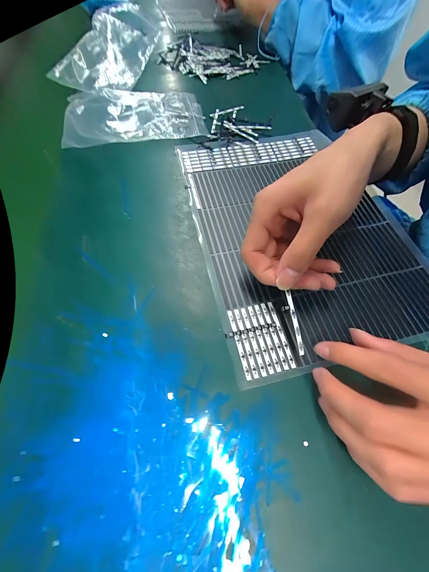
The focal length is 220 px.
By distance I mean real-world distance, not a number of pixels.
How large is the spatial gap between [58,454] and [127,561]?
0.08 metres

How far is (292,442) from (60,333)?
0.20m

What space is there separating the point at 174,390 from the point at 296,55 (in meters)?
0.59

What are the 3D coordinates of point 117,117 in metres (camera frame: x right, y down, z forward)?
(-0.132, -0.228, 0.307)

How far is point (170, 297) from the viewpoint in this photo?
21.0cm

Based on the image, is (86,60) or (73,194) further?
(86,60)

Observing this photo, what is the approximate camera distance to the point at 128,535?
136mm

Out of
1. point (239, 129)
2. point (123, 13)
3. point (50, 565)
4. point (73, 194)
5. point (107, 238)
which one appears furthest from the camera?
point (123, 13)

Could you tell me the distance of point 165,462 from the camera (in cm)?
15.3

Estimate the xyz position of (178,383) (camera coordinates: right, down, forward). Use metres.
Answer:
(-0.029, 0.078, 0.176)

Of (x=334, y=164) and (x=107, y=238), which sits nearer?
(x=334, y=164)

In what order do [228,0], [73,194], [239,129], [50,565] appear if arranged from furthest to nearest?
[228,0] > [239,129] > [73,194] > [50,565]

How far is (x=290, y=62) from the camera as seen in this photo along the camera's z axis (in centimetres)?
43.8

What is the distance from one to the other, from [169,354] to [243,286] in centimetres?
9.3

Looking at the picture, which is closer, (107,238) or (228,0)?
(107,238)

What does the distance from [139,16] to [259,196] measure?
0.47 meters

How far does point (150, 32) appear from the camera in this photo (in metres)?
0.41

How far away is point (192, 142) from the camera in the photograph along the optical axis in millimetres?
310

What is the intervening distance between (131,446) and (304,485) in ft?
0.40

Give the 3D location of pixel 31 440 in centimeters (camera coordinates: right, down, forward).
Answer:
(-12.8, 10.8, 15.5)

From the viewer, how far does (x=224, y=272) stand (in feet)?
0.74

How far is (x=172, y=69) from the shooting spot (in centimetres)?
41.8

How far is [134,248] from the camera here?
0.23 m
